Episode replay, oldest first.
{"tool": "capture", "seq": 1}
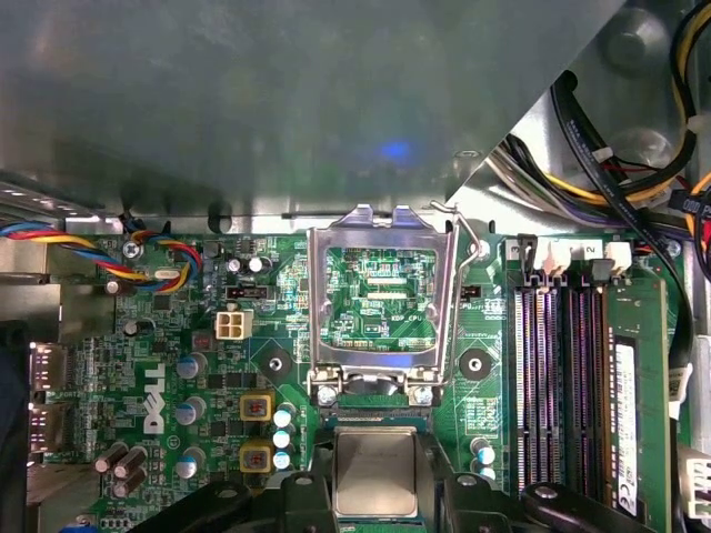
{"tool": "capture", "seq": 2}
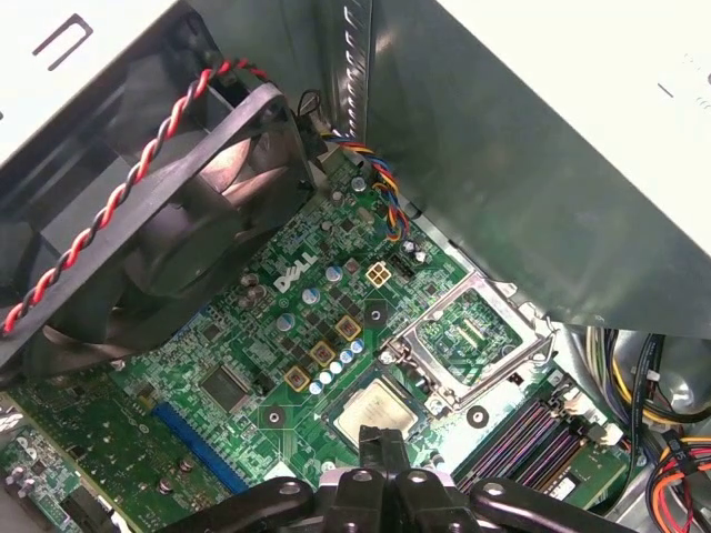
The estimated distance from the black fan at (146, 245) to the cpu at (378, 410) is 14.8 cm.
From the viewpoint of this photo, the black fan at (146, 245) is 12.0 cm away.
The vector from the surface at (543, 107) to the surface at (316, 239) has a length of 15.5 cm.
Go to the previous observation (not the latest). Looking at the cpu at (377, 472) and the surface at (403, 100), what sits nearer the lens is the surface at (403, 100).
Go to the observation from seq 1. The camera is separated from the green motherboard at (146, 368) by 16.7 cm.
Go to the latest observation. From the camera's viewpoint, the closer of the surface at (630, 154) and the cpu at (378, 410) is the surface at (630, 154).
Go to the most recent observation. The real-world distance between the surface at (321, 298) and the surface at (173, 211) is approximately 12.2 cm.
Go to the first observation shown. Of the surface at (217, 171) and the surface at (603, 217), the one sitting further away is the surface at (603, 217).
